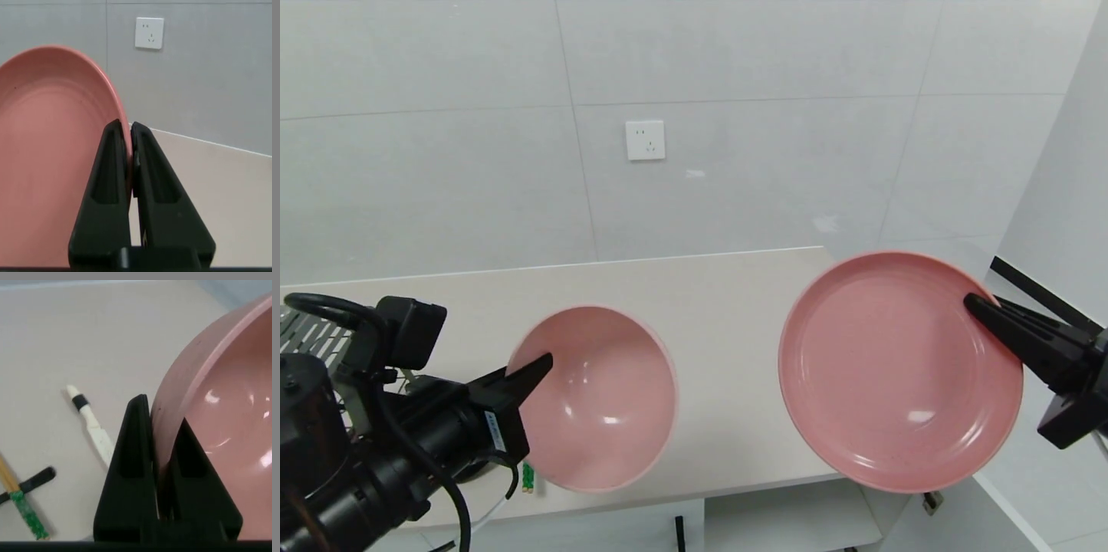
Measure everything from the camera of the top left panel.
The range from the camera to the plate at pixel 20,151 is 168 mm.
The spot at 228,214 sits 535 mm from the camera.
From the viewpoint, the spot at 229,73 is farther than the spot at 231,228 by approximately 185 mm.
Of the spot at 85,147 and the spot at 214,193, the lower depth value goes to the spot at 85,147.
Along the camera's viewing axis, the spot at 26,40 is 948 mm out.
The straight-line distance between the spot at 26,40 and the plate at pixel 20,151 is 949 mm.
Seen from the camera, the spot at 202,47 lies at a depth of 689 mm.
